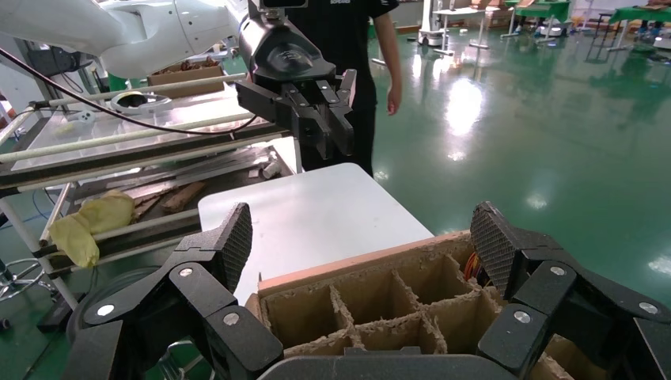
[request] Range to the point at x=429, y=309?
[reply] 43.2 cm
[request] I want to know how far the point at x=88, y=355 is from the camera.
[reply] 7.2 cm
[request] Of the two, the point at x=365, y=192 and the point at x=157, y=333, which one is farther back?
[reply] the point at x=365, y=192
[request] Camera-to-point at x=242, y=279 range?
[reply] 83.8 cm
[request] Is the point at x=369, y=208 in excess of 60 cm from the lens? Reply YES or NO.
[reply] YES
